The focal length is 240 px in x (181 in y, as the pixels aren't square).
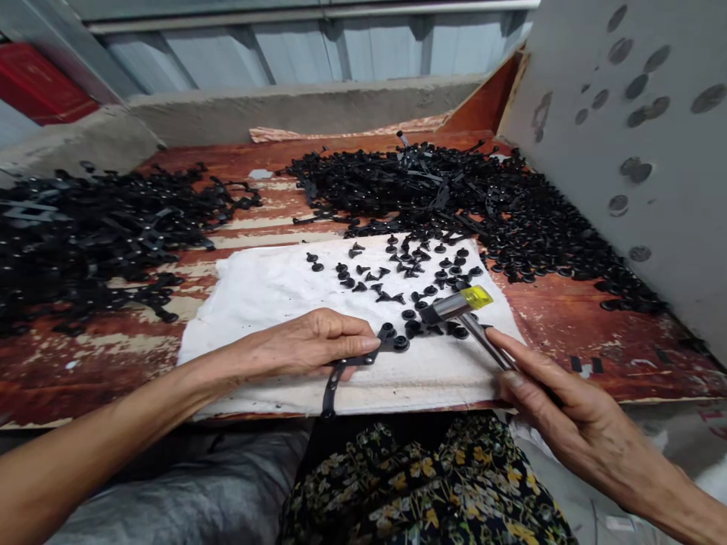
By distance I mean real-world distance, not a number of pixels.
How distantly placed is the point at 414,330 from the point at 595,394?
0.146 metres

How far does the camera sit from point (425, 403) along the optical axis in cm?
21.1

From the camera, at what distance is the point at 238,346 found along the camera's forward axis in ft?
0.576

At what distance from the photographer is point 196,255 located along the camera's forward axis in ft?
1.341

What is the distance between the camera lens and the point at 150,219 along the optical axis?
0.383 metres

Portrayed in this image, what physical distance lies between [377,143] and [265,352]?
68.0 cm

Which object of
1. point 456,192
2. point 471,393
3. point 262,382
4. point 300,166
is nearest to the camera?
point 471,393

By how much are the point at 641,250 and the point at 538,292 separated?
139 mm

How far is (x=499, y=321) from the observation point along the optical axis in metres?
0.238

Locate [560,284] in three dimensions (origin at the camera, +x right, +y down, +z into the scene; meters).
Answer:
(0.250, 0.021, 0.269)

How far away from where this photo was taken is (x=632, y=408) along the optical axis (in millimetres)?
388

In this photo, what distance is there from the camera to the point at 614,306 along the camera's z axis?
0.777 ft

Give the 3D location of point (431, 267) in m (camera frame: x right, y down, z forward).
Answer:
(0.089, -0.008, 0.295)

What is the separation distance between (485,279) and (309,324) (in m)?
0.208

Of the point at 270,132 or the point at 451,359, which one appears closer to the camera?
the point at 451,359

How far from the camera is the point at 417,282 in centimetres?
28.3

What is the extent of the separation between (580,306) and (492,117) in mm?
668

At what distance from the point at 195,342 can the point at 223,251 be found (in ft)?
0.667

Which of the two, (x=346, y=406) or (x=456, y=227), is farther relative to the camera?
(x=456, y=227)

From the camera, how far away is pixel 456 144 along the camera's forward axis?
0.554 meters

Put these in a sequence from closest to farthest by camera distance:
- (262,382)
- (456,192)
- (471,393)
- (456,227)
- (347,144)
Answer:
(471,393) → (262,382) → (456,227) → (456,192) → (347,144)

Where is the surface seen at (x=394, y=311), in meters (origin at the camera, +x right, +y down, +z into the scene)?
(0.036, 0.058, 0.263)
